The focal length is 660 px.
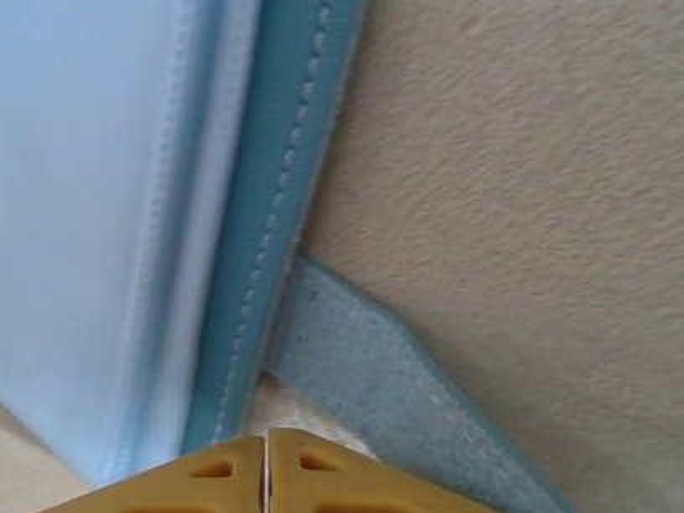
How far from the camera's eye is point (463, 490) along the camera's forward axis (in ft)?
0.267

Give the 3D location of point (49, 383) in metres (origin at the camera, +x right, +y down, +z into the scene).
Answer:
(-0.054, 0.024, 0.118)

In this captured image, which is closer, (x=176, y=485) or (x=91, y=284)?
(x=176, y=485)

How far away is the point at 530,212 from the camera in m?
0.076

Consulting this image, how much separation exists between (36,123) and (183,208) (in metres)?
0.028

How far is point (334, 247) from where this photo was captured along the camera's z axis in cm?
9.0

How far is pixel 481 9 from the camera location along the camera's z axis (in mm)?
70

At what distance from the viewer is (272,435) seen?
3.51 inches

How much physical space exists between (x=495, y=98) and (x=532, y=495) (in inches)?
1.71

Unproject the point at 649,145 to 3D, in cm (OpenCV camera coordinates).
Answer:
(3.0, -1.1, 6.9)

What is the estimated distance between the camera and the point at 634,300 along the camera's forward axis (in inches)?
2.98

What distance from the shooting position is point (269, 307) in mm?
94

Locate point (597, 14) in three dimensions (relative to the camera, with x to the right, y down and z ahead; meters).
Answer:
(0.025, -0.023, 0.066)

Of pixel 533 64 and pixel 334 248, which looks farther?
pixel 334 248

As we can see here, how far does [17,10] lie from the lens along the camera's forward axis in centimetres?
8.6

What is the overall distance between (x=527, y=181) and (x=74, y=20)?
0.061 metres

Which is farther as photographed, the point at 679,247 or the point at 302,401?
the point at 302,401

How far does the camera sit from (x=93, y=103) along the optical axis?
87mm

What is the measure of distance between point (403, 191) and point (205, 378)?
44 millimetres

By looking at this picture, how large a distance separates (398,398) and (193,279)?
0.107 ft

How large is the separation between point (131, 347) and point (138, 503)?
3.6 cm
